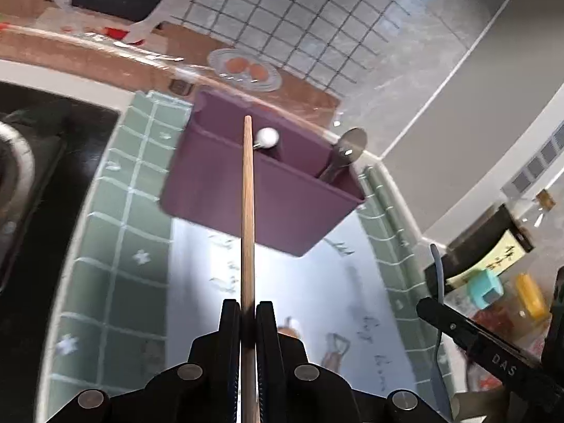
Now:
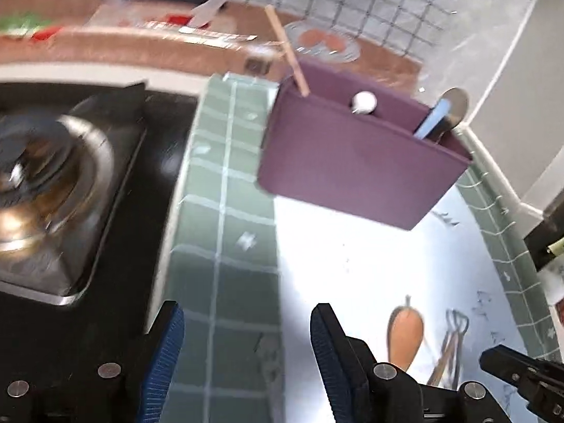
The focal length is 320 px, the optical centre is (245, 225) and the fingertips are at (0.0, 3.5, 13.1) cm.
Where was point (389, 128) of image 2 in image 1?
[282, 167]
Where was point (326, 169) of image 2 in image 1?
[221, 198]
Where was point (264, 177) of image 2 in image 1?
[165, 199]
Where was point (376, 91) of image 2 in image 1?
[280, 128]
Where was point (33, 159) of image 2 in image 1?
out of view
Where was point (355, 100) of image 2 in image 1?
[258, 136]
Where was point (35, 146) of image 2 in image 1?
out of view
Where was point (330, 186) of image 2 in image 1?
[224, 212]
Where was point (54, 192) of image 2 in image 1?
out of view
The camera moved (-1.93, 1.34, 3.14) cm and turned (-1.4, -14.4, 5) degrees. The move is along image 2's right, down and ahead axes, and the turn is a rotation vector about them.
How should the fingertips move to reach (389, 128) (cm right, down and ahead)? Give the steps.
Match in image 1: (282, 167)
Lens distortion: too large to triangulate
Depth ≈ 22.1 cm
Right of the camera ≈ 11.1 cm
Down from the camera ≈ -7.5 cm
Offset = (right, down, depth) − fingertips = (11.1, -7.5, 22.1) − (0.0, 3.5, 13.1) = (11.1, -11.0, 9.0) cm
Between the fingers? no
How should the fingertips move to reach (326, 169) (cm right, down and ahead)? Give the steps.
Match in image 1: (221, 198)
Lens distortion: too large to triangulate
Depth ≈ 26.3 cm
Right of the camera ≈ 6.9 cm
Down from the camera ≈ -4.8 cm
Offset = (right, down, depth) − fingertips = (6.9, -4.8, 26.3) − (0.0, 3.5, 13.1) = (6.9, -8.3, 13.2) cm
Between the fingers? no
